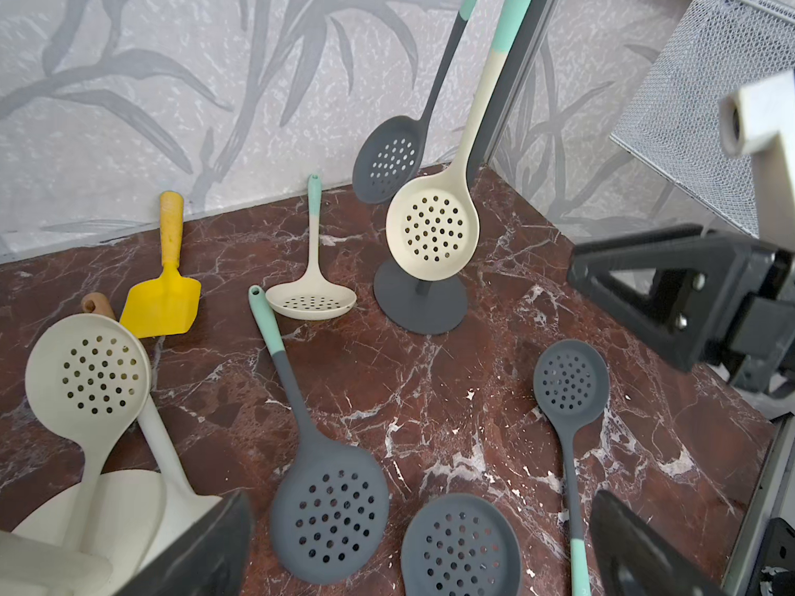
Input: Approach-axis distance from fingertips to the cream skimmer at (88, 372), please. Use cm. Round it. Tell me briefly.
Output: 20 centimetres.
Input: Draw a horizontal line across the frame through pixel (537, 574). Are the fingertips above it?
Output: Yes.
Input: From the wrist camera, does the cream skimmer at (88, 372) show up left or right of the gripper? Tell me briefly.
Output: Should be left.
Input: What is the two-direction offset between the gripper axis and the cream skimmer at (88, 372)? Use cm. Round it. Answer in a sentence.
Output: Go 30 centimetres left and 10 centimetres down.
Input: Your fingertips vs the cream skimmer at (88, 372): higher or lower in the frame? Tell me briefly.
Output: The fingertips are lower in the frame.
